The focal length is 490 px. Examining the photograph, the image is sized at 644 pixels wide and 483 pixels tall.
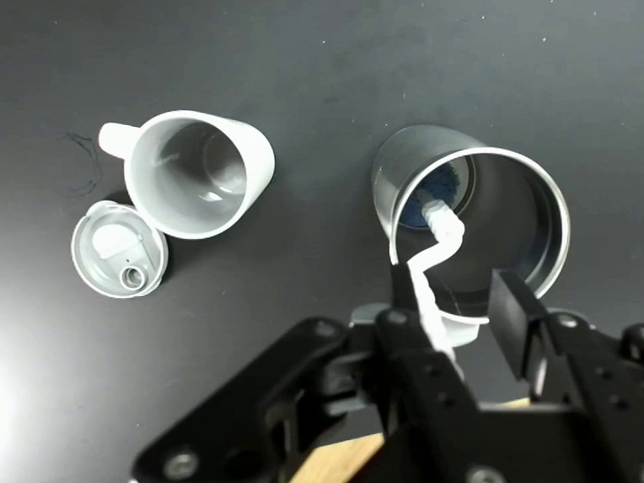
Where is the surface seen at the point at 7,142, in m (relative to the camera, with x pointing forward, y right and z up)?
(0.470, -0.281, 0.089)

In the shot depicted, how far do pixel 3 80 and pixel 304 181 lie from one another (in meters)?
0.274

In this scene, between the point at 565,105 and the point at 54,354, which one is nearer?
the point at 565,105

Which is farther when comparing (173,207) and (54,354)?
(54,354)

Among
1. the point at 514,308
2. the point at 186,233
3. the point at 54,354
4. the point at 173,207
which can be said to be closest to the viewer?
the point at 514,308

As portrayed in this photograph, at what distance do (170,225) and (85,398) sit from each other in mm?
293

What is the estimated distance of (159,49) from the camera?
0.438m

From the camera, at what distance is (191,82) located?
44.3 centimetres

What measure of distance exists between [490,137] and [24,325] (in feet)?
1.600

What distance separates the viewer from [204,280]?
0.490 m

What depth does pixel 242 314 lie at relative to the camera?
0.497 m

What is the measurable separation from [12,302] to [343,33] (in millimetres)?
410

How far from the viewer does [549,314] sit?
0.127 m

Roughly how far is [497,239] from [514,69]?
153 mm

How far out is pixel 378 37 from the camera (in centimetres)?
42.0

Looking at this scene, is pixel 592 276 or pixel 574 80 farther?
pixel 592 276

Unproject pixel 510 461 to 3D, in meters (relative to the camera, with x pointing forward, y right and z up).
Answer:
(0.073, 0.029, -0.033)

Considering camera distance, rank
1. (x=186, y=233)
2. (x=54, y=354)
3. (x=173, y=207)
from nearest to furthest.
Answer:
1. (x=186, y=233)
2. (x=173, y=207)
3. (x=54, y=354)

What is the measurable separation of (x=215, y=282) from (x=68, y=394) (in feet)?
0.663

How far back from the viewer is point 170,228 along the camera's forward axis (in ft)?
1.129

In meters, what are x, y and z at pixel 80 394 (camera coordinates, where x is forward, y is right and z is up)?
(0.533, -0.248, -0.158)

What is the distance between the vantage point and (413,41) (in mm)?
418

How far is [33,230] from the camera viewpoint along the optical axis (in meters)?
0.491
